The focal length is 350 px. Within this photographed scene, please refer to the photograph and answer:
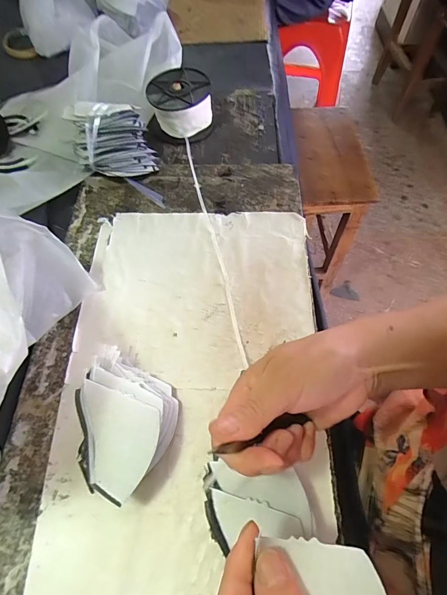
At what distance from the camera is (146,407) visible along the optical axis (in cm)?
29.5

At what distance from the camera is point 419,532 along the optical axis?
305 mm

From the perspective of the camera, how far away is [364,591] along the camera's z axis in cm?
18.2

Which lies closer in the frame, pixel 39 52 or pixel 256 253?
pixel 256 253

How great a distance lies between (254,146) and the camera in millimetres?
522

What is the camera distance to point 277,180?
0.480 meters

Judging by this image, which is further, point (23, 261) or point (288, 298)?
point (288, 298)

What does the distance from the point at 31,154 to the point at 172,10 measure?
0.499m

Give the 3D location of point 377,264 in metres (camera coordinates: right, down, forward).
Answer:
(0.583, -0.126, 1.327)

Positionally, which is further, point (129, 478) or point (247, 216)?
point (247, 216)

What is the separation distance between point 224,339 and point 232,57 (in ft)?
1.927

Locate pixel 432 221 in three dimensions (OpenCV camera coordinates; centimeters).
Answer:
(83.6, -30.6, 140.7)

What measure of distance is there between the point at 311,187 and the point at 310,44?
32.34 inches

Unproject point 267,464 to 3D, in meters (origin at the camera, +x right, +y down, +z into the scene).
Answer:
(0.026, 0.096, 0.202)

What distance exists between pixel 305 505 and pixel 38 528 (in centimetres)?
22.0

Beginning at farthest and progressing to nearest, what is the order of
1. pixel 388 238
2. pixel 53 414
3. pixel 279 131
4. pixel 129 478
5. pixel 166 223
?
1. pixel 388 238
2. pixel 279 131
3. pixel 166 223
4. pixel 53 414
5. pixel 129 478

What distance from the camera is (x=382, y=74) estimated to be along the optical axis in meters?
1.843

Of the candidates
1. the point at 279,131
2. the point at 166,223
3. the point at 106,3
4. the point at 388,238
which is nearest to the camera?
the point at 166,223

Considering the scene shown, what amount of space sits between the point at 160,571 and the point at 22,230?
0.319m

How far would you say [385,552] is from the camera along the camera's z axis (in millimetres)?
331

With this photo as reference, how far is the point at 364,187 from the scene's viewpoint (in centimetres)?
80.1

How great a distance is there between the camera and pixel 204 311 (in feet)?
1.266

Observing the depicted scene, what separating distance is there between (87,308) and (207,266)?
0.466 feet
